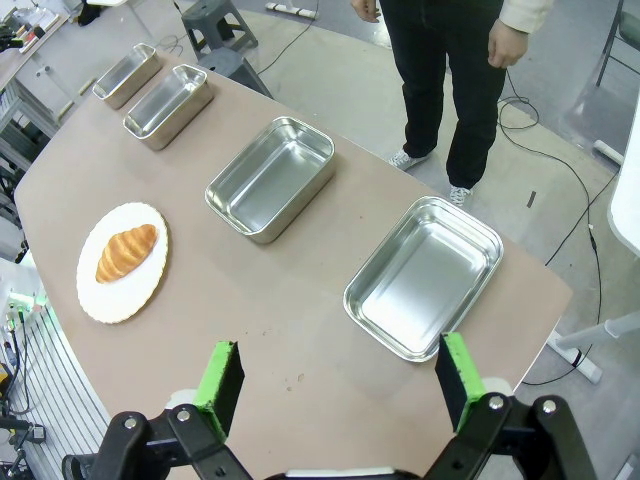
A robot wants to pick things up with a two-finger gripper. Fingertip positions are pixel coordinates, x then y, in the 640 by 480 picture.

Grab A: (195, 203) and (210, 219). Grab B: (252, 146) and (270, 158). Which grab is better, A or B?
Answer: B

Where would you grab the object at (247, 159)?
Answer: [[228, 241], [249, 218]]

